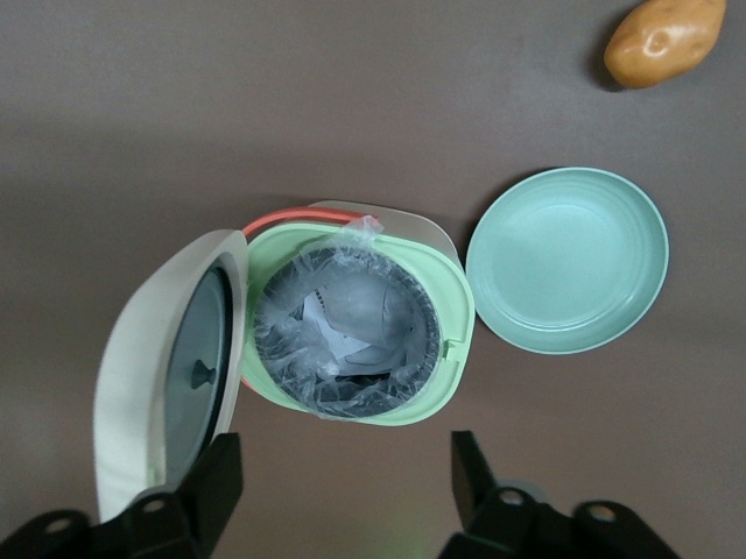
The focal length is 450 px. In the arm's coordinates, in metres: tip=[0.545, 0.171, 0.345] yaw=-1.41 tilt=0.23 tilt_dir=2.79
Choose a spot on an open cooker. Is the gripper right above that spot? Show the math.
Open cooker: pixel (350, 320)
Where the gripper would land: (392, 277)
Gap right in the picture ~ -0.032 m
Gap up in the picture ~ -0.035 m
Picture right, in the arm's axes = (cos(yaw), sin(yaw)) = (cos(-1.41), sin(-1.41)) = (0.160, -0.987)
Picture up, in the arm's axes = (-sin(yaw), cos(yaw)) = (0.987, 0.160)
Move = gap right * picture right + gap up * picture up = -0.032 * (0.160, -0.987) + (-0.035) * (0.987, 0.160) = (-0.040, 0.026) m
Goal = tip + move = (0.545, 0.171) + (-0.040, 0.026) = (0.505, 0.197) m
Length of the move = sqrt((-0.040)**2 + 0.026**2) = 0.048 m
Lined up (within 0.02 m)? 0.048 >= 0.02, so no
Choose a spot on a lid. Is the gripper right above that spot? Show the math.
Lid: pixel (162, 362)
Where the gripper would land: (392, 277)
Gap right in the picture ~ -0.086 m
Gap up in the picture ~ 0.008 m, after correcting for the viewing angle (in raw pixels, the point is below the landing spot)
Picture right, in the arm's axes = (cos(yaw), sin(yaw)) = (cos(-1.41), sin(-1.41)) = (0.160, -0.987)
Picture up, in the arm's axes = (-sin(yaw), cos(yaw)) = (0.987, 0.160)
Move = gap right * picture right + gap up * picture up = -0.086 * (0.160, -0.987) + 0.008 * (0.987, 0.160) = (-0.006, 0.086) m
Goal = tip + move = (0.545, 0.171) + (-0.006, 0.086) = (0.539, 0.257) m
Length of the move = sqrt((-0.006)**2 + 0.086**2) = 0.086 m
Lined up (within 0.02 m)? 0.086 >= 0.02, so no
